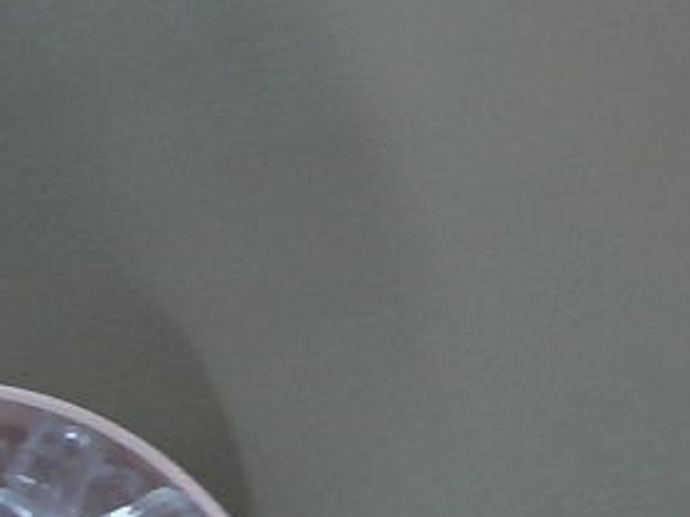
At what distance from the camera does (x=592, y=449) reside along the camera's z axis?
1.346 ft

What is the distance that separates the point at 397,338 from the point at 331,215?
50 mm

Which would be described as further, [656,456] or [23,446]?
[656,456]

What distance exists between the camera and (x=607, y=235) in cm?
41.4

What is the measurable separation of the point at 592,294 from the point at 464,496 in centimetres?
8.4

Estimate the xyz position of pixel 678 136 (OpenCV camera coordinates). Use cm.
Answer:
(11.7, -4.3, 41.8)

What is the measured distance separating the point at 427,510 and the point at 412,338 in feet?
0.20

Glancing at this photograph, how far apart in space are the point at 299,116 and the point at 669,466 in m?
0.18

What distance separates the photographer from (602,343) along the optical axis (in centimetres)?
41.2

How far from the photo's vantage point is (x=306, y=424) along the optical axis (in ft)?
1.33

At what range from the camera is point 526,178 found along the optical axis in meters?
0.41

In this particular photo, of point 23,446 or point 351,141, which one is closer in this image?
point 23,446

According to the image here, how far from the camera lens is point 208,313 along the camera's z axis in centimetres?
40.4

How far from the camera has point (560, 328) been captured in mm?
412

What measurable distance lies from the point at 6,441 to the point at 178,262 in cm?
8.9

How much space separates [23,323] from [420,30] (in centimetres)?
17.7

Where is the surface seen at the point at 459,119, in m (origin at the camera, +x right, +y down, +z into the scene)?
(0.040, -0.050, 0.413)

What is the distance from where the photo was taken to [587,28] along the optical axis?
1.370 ft

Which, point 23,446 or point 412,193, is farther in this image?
point 412,193

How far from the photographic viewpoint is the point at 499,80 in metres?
0.41

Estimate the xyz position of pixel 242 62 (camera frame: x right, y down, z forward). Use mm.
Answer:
(-37, -71, 410)
